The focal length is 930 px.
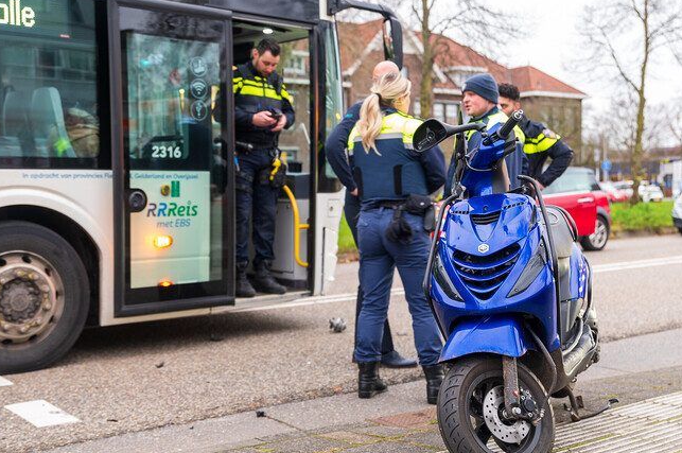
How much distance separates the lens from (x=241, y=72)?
7673 millimetres

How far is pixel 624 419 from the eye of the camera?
4563 millimetres

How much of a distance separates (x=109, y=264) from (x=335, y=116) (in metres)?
2.50

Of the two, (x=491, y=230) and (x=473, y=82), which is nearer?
(x=491, y=230)

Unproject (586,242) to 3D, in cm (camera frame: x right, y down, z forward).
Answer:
(450, 29, 1701)

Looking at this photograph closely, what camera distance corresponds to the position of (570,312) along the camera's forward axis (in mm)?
4378

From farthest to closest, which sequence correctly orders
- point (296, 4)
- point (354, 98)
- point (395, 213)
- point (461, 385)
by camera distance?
point (354, 98) > point (296, 4) > point (395, 213) > point (461, 385)

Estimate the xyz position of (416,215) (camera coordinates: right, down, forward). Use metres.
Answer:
(0.44, -0.06, 5.44)

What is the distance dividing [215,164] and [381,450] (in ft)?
11.5

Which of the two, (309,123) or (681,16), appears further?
(681,16)

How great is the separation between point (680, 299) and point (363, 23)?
16369mm

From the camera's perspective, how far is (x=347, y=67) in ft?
132

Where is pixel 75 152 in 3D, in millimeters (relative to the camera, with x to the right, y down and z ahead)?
(-1831, -512, 6428)

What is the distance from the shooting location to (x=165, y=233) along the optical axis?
6.85 meters

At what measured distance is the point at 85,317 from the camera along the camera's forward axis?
21.3 ft

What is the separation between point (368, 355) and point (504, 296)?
6.00 ft

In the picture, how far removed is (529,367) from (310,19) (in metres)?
4.61

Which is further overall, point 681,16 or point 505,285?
point 681,16

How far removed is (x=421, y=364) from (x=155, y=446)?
1.68 metres

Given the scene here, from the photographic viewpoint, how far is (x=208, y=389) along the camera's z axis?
5657 mm

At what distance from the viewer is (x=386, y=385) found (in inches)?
225

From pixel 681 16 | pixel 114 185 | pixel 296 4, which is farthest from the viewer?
pixel 681 16

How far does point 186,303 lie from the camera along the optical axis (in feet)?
22.9
